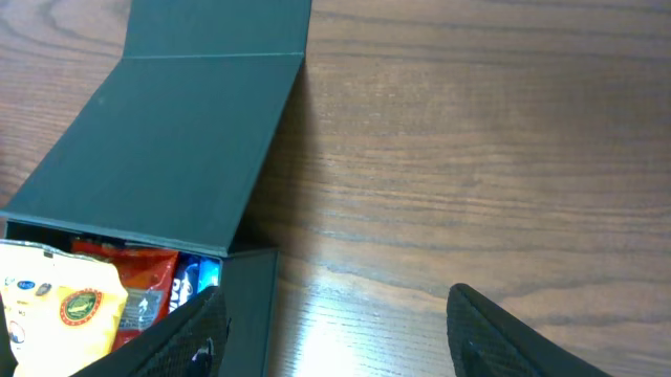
To push the blue packet near (185, 281) toward the yellow packet near (64, 292), should I put my hand on the left or right side of the blue packet near (185, 281), as seen from the camera?
right

If the yellow packet near (64, 292) should be pushed toward the blue packet near (185, 281), do the fingers go on its right or left side in the camera image?
left

Hit the lid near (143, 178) sideways toward the nearest side edge of the frame. Which way is that, right or left?
left

